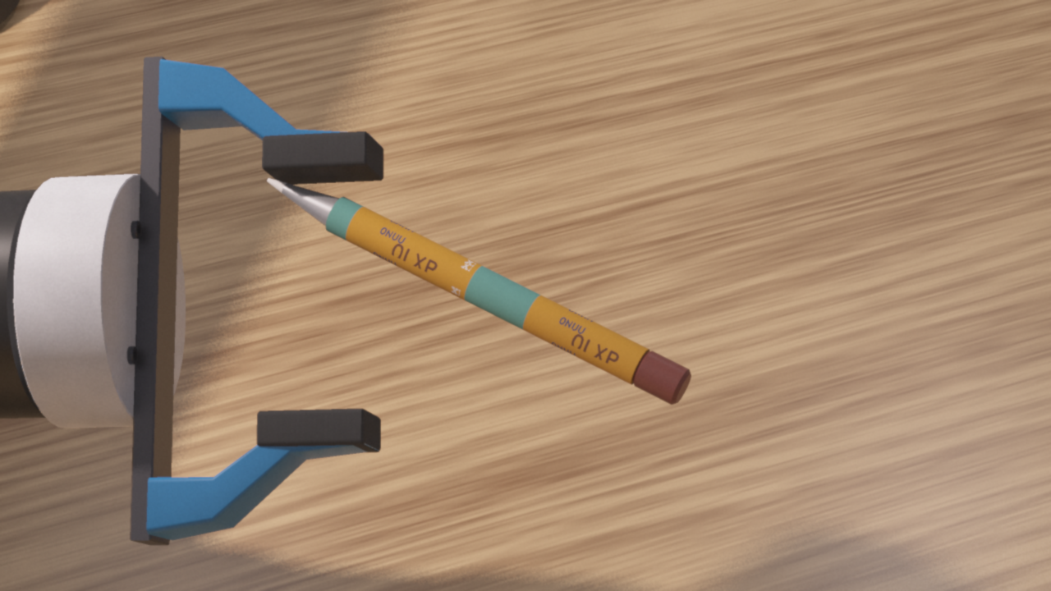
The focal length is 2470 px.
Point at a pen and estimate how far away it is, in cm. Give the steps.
Pixel: (494, 293)
Edge pixels: (267, 180), (685, 389)
Size in the image = sqrt((685 - 267)^2 + (389 - 180)^2) = 467 px
True size ≈ 12.8 cm
Depth = focal length * true size / size in the image = 2470 * 12.8 / 467 = 67.7 cm
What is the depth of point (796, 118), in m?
0.964
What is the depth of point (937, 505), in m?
0.783
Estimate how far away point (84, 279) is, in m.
0.636
